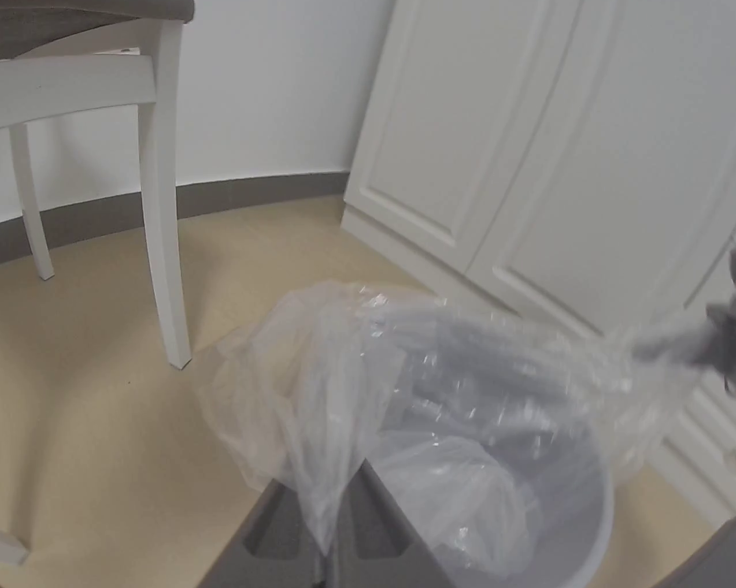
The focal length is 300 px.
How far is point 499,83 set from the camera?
1.594 feet

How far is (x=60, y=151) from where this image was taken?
0.360m

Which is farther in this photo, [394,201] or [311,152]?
[311,152]

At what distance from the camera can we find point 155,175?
21.7 centimetres

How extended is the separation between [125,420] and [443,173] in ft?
2.368

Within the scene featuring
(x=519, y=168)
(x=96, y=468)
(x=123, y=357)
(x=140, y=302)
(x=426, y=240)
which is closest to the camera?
(x=96, y=468)

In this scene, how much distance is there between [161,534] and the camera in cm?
21.2

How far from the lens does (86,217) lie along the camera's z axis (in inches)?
18.72

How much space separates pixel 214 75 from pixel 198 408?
2.257 feet

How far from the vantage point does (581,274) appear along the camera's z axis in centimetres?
51.3

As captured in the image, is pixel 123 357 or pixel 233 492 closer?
pixel 233 492

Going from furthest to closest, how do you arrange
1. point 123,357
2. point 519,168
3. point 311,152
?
1. point 311,152
2. point 519,168
3. point 123,357

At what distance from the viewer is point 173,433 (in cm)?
30.2

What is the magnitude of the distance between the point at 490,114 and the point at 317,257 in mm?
497

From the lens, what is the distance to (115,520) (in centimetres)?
19.9

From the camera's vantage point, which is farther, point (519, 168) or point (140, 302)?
point (519, 168)

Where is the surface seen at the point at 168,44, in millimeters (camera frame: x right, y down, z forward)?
(-146, -195, 153)

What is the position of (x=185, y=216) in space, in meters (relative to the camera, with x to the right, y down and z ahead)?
(-0.478, -0.208, 0.682)

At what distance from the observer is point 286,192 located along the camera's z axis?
90.4cm

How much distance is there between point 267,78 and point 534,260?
0.754 m

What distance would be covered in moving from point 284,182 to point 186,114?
1.242 ft

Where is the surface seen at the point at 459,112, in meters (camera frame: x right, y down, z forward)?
(0.199, -0.373, 0.556)

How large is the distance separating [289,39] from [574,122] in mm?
675
